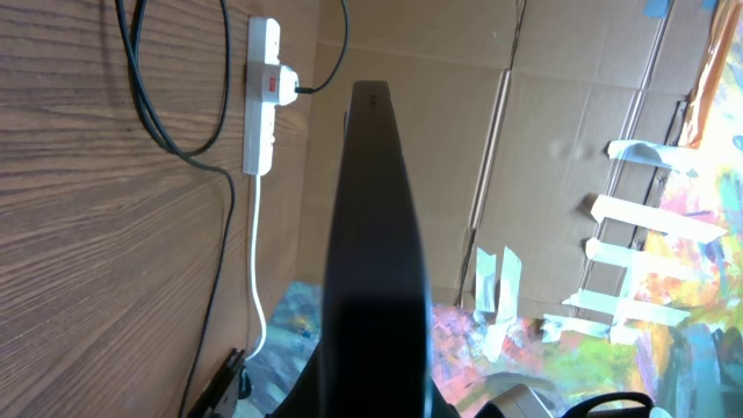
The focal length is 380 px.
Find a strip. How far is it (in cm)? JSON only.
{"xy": [641, 215], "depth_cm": 91.4}
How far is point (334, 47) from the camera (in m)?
0.870
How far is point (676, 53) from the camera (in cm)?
83.0
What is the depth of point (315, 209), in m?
0.959
